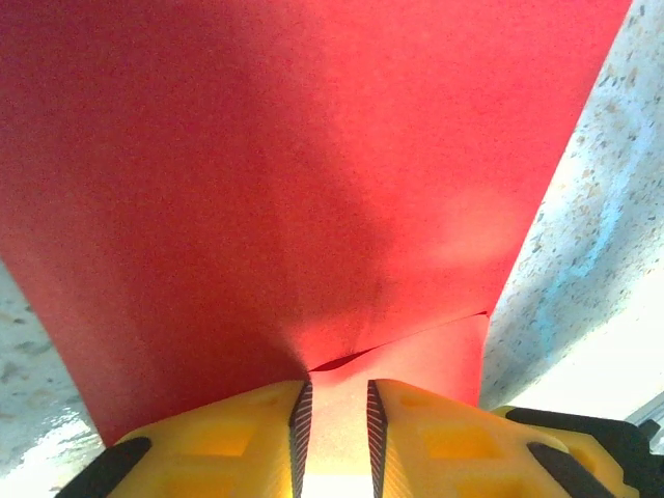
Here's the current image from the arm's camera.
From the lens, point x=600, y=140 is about 0.101 metres away.
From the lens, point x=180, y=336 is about 0.066 metres away.
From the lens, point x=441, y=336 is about 0.108 metres away.
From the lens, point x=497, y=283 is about 0.109 metres away.
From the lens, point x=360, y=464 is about 0.124 metres away.
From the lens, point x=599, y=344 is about 0.189 metres away.
